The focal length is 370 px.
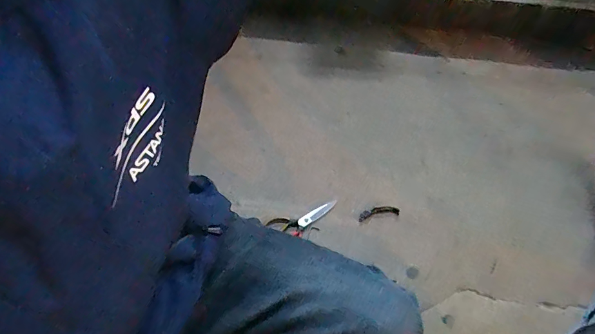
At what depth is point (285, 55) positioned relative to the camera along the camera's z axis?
1.377m

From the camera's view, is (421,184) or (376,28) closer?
(421,184)

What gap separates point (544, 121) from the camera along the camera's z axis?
50.54 inches

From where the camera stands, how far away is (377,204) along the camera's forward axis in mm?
1039

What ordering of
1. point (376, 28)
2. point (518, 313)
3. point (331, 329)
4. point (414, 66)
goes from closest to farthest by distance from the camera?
point (331, 329)
point (518, 313)
point (414, 66)
point (376, 28)

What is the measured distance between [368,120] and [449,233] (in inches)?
16.70

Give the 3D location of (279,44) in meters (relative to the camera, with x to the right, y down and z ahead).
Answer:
(-0.069, -0.467, 1.409)

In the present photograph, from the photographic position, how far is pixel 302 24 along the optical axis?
60.74 inches

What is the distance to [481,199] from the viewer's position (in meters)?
1.083

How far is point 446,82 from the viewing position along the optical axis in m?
1.306

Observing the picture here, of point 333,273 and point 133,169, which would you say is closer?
point 133,169

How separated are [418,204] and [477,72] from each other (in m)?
0.593

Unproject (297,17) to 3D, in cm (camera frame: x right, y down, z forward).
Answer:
(0.0, -62.1, 153.3)

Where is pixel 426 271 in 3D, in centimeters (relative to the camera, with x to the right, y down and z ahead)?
(32.9, 26.6, 94.1)

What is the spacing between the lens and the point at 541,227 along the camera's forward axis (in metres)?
1.021

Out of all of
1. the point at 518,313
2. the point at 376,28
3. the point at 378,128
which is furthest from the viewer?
the point at 376,28

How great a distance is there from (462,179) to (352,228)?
393 millimetres

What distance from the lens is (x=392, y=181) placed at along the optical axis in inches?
42.78

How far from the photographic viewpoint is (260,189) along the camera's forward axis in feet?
3.521

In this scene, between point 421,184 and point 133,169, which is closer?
point 133,169

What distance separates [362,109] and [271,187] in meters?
0.407

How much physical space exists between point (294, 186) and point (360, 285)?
637 millimetres

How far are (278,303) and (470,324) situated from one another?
0.655 m
